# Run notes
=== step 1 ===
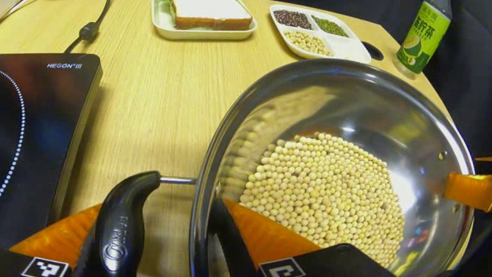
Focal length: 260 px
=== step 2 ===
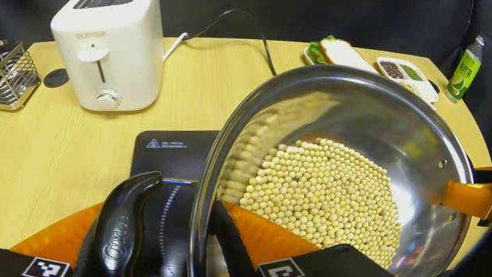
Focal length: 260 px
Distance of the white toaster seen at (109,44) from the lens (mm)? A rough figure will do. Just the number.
215
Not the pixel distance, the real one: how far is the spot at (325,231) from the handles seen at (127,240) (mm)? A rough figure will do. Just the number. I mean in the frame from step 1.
151
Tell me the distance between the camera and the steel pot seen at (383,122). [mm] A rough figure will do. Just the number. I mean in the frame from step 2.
234
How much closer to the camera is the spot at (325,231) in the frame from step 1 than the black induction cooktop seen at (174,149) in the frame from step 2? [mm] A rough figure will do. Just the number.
56
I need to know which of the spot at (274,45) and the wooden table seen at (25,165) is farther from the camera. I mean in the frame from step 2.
spot at (274,45)
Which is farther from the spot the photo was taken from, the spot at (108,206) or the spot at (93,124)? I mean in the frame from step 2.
spot at (93,124)
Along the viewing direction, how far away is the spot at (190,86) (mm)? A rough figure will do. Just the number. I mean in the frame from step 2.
367
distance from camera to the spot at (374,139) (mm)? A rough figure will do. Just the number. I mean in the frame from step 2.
246
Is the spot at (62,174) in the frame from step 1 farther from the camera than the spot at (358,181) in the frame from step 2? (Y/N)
N
